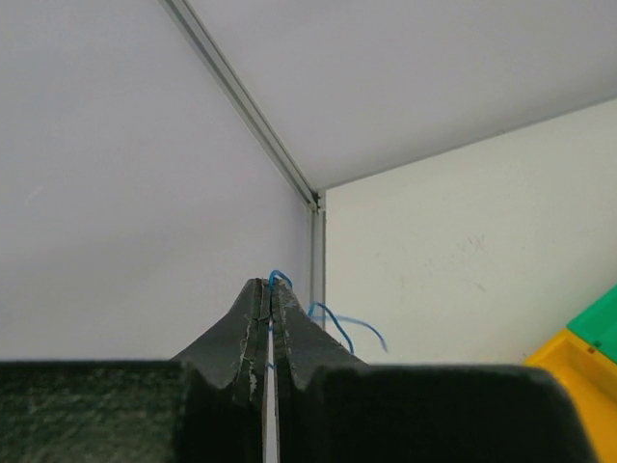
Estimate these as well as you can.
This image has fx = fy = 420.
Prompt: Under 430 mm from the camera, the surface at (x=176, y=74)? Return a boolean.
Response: false

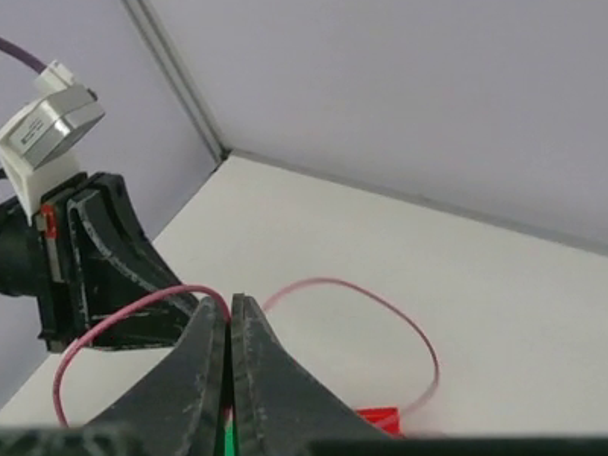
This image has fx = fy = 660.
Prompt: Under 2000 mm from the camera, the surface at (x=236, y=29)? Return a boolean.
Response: true

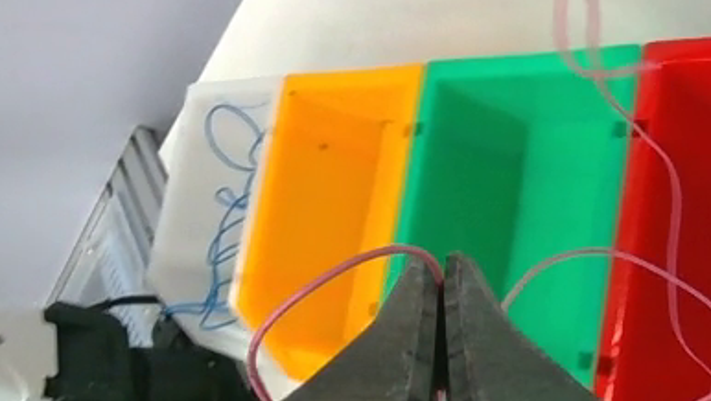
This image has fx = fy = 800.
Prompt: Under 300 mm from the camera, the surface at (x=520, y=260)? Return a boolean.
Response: false

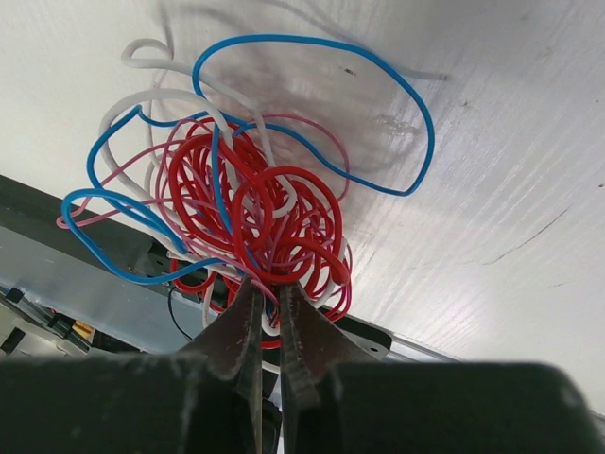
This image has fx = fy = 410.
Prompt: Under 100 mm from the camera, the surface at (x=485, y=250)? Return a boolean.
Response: false

